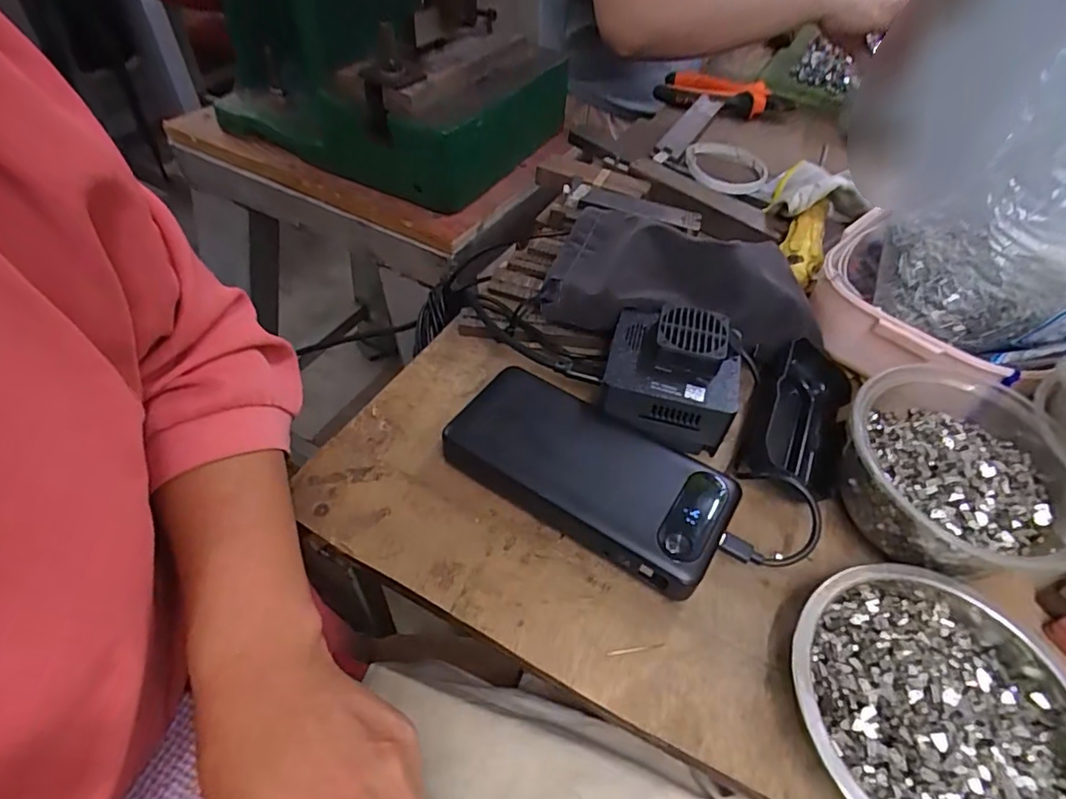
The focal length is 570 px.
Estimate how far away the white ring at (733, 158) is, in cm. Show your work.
Opposite edges: (684, 156), (767, 180)
Real size ≈ 8.1 cm
Size in pixels = √((767 - 684)² + (180 - 156)²) = 86 px
Distance from the camera = focal length × real size / size in pixels = 570 × 8.1 / 86 = 53.7 cm
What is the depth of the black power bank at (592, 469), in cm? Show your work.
Opposite edges: (458, 413), (718, 548)
Real size ≈ 16.0 cm
Size in pixels = √((718 - 458)² + (548 - 413)²) = 293 px
Distance from the camera = focal length × real size / size in pixels = 570 × 16.0 / 293 = 31.1 cm
